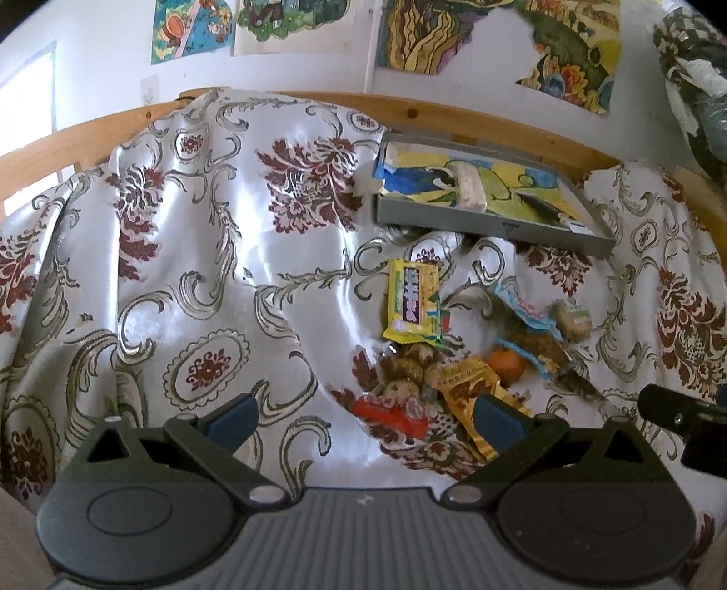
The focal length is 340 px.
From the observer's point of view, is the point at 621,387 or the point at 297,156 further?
the point at 297,156

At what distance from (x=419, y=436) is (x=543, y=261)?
29.2cm

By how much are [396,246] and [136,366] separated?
321mm

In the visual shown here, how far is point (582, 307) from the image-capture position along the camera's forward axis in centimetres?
34.4

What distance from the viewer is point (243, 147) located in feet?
1.215

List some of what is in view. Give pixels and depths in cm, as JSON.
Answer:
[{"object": "grey tray", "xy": [495, 227], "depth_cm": 39.1}, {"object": "patterned cloth", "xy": [205, 227], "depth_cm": 32.0}, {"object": "snacks", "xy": [463, 383], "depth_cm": 28.4}]

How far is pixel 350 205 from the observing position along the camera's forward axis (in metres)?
0.426

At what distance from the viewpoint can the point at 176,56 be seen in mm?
523

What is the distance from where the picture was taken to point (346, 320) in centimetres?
30.8

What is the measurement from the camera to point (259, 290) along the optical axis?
11.82 inches

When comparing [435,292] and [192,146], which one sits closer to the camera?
[435,292]

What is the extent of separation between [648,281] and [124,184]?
64.6 cm

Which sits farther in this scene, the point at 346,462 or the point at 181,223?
the point at 181,223

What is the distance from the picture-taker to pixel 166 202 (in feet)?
1.032

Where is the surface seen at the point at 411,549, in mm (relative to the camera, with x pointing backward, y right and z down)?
(-43, 7, 37)

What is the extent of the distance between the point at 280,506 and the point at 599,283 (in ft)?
1.560

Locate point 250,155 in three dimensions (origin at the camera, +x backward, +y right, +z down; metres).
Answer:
(-0.368, -0.144, -0.197)

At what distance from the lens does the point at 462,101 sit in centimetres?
57.3
